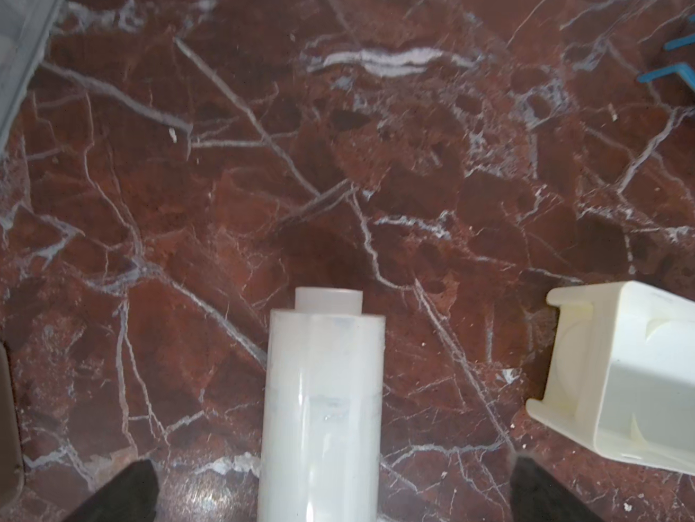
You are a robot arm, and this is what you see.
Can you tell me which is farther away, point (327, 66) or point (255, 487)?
point (327, 66)
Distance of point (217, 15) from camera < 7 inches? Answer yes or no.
No.
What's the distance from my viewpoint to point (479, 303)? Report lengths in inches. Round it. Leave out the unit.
10
